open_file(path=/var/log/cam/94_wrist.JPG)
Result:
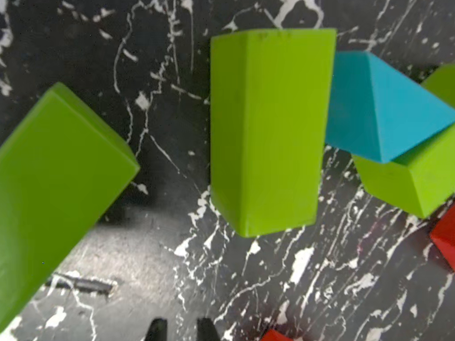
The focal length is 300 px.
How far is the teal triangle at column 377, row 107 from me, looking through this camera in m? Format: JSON {"estimate_m": 0.097}
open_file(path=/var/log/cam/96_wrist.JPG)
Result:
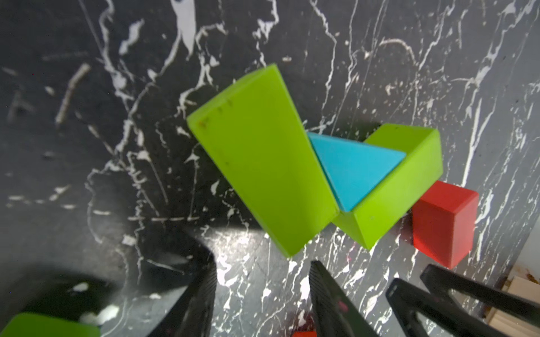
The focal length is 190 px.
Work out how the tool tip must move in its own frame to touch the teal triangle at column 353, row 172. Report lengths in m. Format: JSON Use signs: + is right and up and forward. {"right_m": 0.034, "up_m": 0.052, "forward_m": 0.003}
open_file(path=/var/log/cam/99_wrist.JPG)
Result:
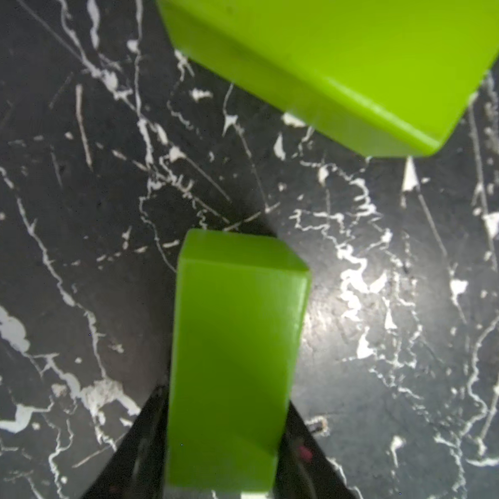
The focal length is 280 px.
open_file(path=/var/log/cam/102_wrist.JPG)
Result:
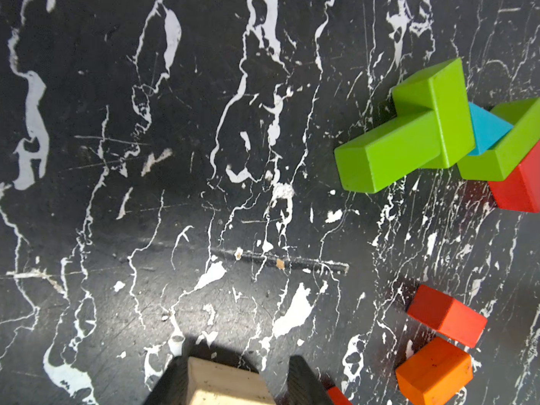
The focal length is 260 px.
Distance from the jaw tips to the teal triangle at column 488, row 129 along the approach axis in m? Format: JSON {"estimate_m": 0.131}
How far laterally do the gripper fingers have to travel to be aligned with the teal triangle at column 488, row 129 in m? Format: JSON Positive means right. {"right_m": 0.178}
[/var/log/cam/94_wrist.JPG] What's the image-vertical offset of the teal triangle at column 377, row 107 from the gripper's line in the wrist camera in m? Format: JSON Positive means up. {"up_m": 0.060}
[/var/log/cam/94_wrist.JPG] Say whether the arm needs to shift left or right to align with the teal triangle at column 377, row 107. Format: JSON {"estimate": "right"}
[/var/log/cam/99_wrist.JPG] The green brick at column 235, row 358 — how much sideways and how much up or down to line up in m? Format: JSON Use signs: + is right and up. {"right_m": 0.003, "up_m": 0.034}
